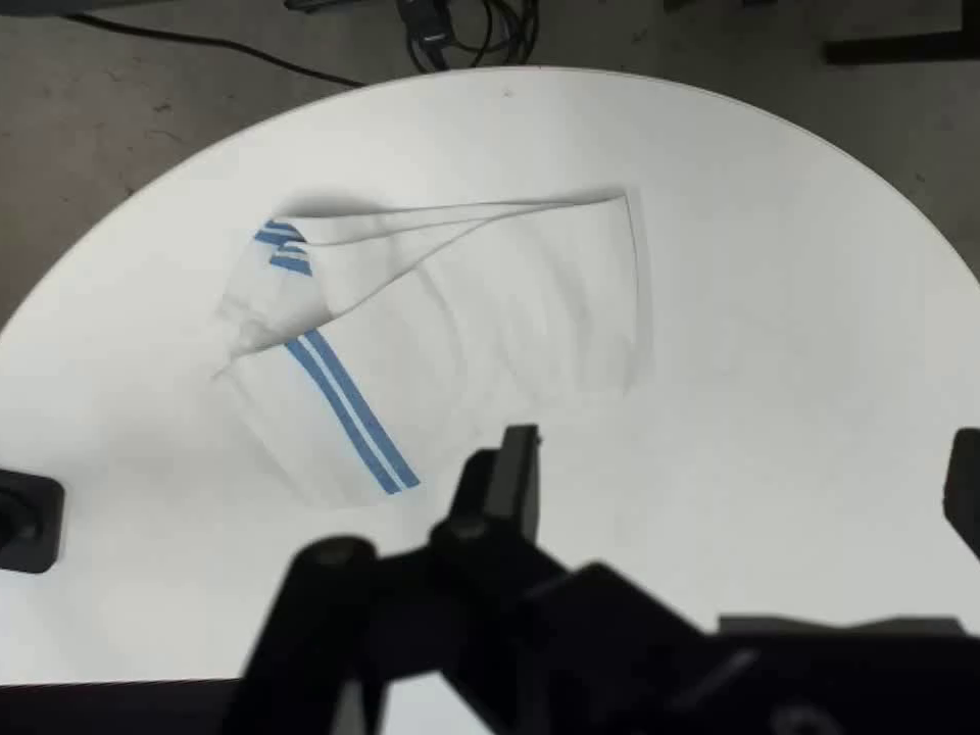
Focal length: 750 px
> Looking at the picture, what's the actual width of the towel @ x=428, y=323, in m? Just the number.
0.186
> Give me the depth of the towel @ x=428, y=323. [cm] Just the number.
50.5
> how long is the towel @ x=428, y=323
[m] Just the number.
0.277
